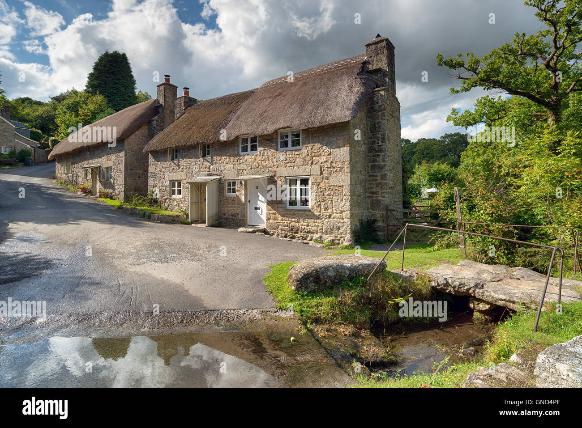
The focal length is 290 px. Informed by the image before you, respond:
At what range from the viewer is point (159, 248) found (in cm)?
909

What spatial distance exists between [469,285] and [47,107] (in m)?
56.4

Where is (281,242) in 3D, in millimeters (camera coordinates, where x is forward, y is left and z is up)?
(11375, 363, -1117)

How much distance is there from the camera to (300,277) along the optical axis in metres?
5.88

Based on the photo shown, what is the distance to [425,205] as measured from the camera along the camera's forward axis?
39.0 ft

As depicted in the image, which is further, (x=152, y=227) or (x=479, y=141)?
(x=479, y=141)

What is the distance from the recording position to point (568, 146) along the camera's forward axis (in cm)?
1012

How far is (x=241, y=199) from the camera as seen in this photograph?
545 inches

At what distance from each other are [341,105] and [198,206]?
29.8 ft

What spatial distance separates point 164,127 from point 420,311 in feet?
64.1

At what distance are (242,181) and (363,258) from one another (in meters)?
8.51

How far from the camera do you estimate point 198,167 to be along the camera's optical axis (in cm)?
1552

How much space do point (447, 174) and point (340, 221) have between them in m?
18.1

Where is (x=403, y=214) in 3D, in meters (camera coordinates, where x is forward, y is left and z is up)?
(12.57, -4.91, -0.02)

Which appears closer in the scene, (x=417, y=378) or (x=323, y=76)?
(x=417, y=378)

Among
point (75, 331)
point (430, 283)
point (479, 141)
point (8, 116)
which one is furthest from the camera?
point (8, 116)

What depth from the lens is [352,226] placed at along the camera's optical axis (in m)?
11.0

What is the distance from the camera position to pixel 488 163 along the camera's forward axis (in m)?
16.7

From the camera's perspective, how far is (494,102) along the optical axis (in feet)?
57.3

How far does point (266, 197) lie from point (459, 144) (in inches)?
2142

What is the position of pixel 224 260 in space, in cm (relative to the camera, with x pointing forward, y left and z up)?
(816, 189, -131)

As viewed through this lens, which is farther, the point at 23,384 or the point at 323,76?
the point at 323,76

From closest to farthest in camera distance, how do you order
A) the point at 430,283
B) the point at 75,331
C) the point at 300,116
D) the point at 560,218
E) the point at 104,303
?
the point at 75,331 < the point at 104,303 < the point at 430,283 < the point at 560,218 < the point at 300,116
